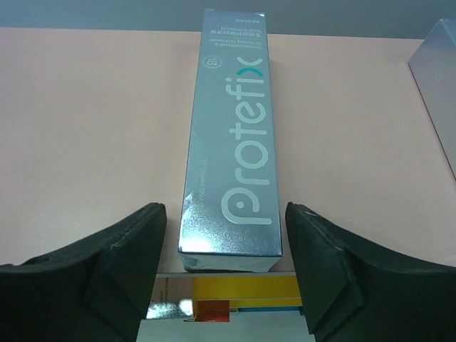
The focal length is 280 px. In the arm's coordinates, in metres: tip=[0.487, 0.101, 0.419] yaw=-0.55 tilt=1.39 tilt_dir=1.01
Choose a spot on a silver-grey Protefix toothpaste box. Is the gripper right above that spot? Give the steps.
Silver-grey Protefix toothpaste box: at (234, 142)
Going straight down, the gripper lands at: (221, 205)
Offset right in the image ≈ 0.005 m
Offset up in the image ≈ 0.019 m
Image right, in the arm's axes = (cos(yaw), sin(yaw)) = (cos(-0.55), sin(-0.55)) = (0.853, -0.523)
Image up, in the arm's axes = (-sin(yaw), cos(yaw)) = (0.523, 0.853)
Move = offset right * image right + offset up * image up = 0.005 * (0.853, -0.523) + 0.019 * (0.523, 0.853) = (0.014, 0.014) m
Goal = tip + move = (0.487, 0.101) + (0.014, 0.014) = (0.501, 0.115) m
Distance to move = sqrt(0.014^2 + 0.014^2) = 0.01980 m
Lined up (within 0.02 m)? 0.01980 < 0.02, so yes
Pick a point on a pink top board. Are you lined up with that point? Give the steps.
Pink top board: at (93, 128)
Going straight down, the gripper lands at: (221, 205)
Offset right in the image ≈ -0.085 m
Offset up in the image ≈ 0.059 m
Image right, in the arm's axes = (cos(yaw), sin(yaw)) = (cos(-0.55), sin(-0.55)) = (0.853, -0.523)
Image up, in the arm's axes = (-sin(yaw), cos(yaw)) = (0.523, 0.853)
Move = offset right * image right + offset up * image up = -0.085 * (0.853, -0.523) + 0.059 * (0.523, 0.853) = (-0.042, 0.095) m
Goal = tip + move = (0.487, 0.101) + (-0.042, 0.095) = (0.445, 0.196) m
Distance to move = sqrt((-0.042)^2 + 0.095^2) = 0.104 m
Lined up (within 0.02 m)? 0.104 >= 0.02, so no
